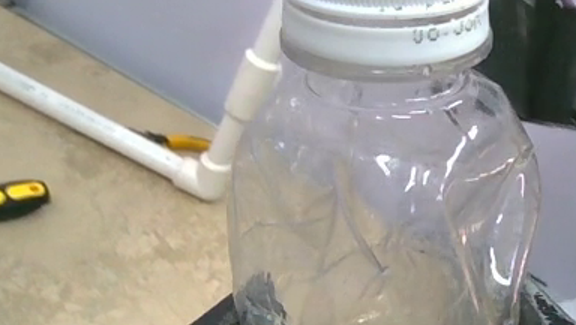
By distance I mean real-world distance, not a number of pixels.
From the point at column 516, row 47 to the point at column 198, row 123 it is 628 millimeters.
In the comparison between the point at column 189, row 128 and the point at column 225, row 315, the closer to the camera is the point at column 225, row 315.
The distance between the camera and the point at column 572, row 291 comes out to 781 millimeters.
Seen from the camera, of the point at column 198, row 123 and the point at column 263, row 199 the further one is the point at column 198, row 123.
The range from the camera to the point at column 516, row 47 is 223 millimeters.
